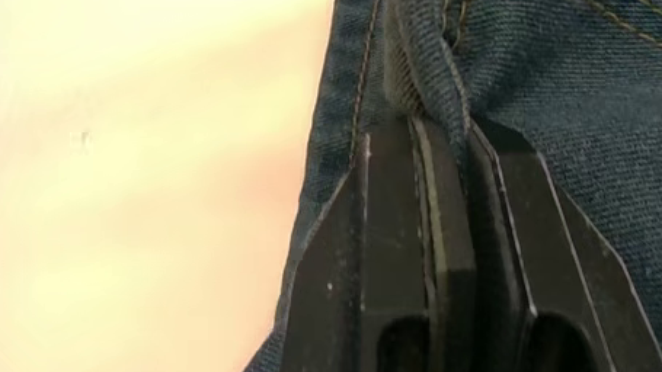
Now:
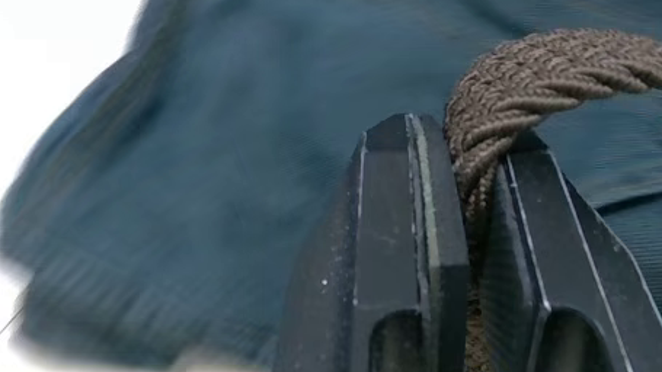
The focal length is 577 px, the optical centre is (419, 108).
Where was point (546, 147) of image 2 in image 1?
on the gripper
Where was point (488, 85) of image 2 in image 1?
moved
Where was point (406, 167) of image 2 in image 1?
on the gripper
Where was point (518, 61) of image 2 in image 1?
moved
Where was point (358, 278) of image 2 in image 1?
on the gripper
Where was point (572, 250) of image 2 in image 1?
on the gripper
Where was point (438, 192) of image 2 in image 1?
on the gripper
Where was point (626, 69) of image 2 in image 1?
moved
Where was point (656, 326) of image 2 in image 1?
on the gripper
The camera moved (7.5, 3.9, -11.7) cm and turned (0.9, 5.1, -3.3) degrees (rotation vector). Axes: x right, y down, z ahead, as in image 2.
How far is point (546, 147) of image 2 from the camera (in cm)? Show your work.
Same point in image 1: it moves with the camera, so can't triangulate
Depth by eye ~ 7.5 cm
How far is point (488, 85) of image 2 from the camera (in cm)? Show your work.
Same point in image 1: it moved, so can't triangulate
Depth by eye ~ 8.3 cm
